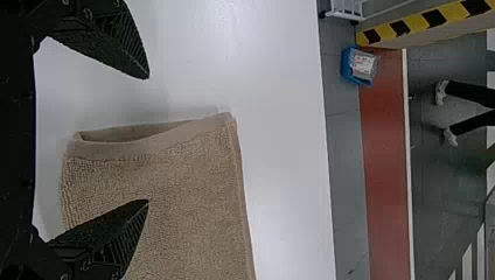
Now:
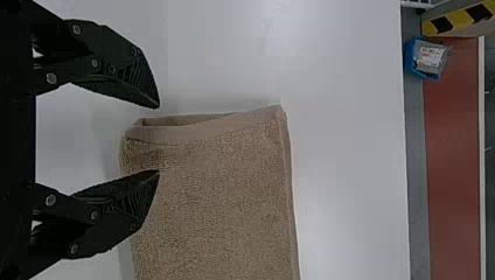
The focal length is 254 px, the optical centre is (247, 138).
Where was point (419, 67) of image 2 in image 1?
[355, 73]
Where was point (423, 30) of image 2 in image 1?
[357, 40]
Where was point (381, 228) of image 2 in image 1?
[305, 227]
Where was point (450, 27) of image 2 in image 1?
[378, 38]
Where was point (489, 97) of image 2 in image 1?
[412, 102]
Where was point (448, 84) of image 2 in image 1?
[380, 90]
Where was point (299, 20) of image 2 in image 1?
[208, 12]
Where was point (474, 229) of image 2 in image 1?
[403, 218]
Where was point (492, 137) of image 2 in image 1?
[415, 136]
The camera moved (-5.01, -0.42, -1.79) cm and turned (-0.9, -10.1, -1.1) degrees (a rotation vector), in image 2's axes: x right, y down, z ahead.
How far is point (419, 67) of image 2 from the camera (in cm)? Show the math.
Match in image 1: (355, 73)
Lens distortion: small
With the camera's turn undone = (355, 73) rotated by (0.9, 10.1, 1.1) degrees = (415, 65)
Parallax in x = 415 - 419 = -4 px, too small to triangulate
Estimated depth ≈ 164.2 cm
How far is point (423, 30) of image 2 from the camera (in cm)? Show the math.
Match in image 1: (357, 40)
Lens distortion: small
With the camera's turn undone = (357, 40) rotated by (0.9, 10.1, 1.1) degrees = (418, 28)
Parallax in x = 418 - 423 = -5 px, too small to triangulate
Estimated depth ≈ 174.9 cm
